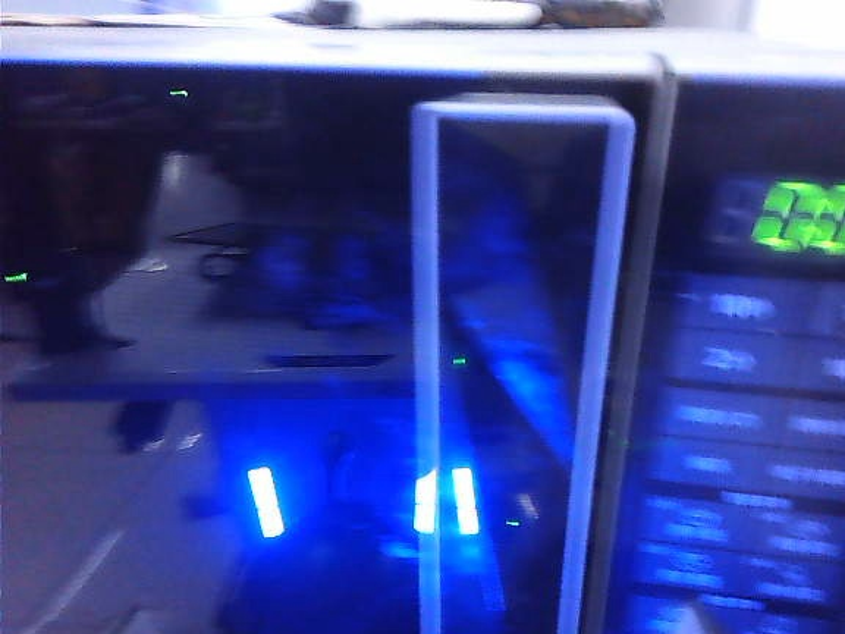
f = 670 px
Which direction in the image, down or up, should the handle be moved toward the green display?
up
In this wrist-camera shot, is the green display to the right or the left of the handle?
right
